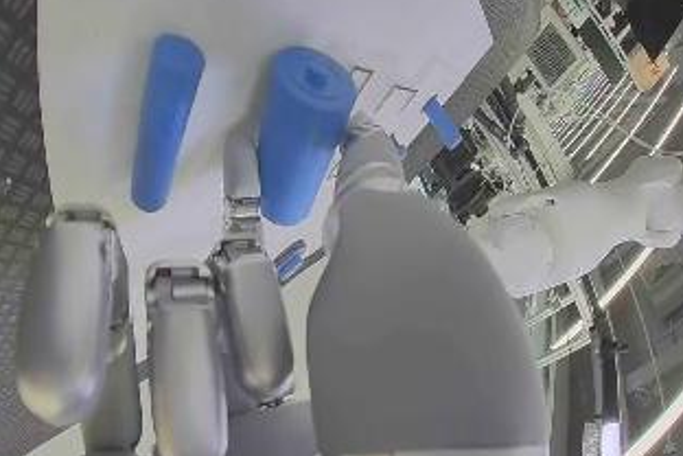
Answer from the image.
longest dimension the blue cylinder at (176, 66) 4.8 cm
